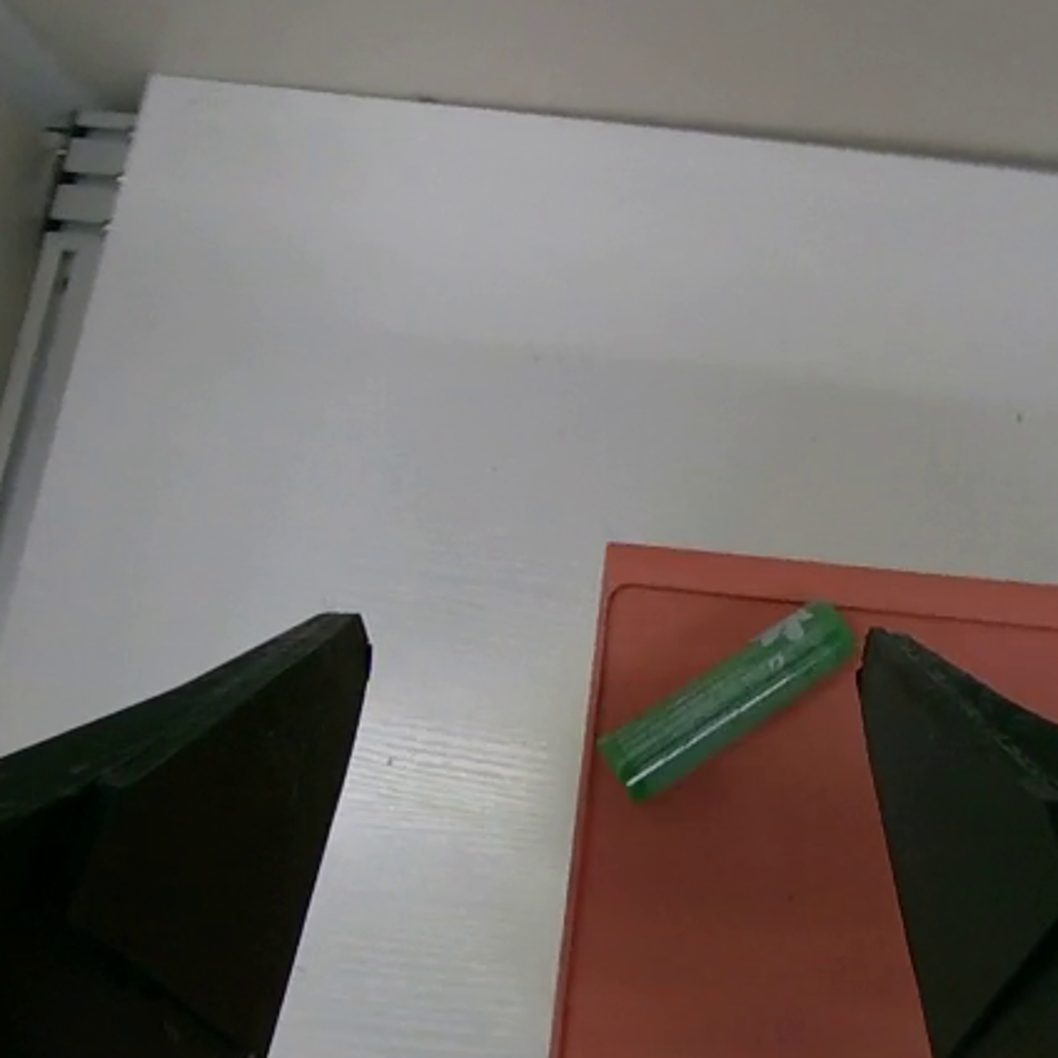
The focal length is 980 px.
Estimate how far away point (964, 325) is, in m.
0.51
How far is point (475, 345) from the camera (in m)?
0.50
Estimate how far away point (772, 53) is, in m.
0.48
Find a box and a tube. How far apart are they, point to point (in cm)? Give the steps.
Box: pixel (697, 976), depth ≈ 23.6 cm
Tube: pixel (729, 702), depth ≈ 24.0 cm
Difference in the image plane ≈ 6.6 cm
Depth difference = 24.0 - 23.6 = 0.4 cm
Total distance = √(difference in the image plane² + depth difference²) = √(6.6² + 0.4²) = 6.6 cm
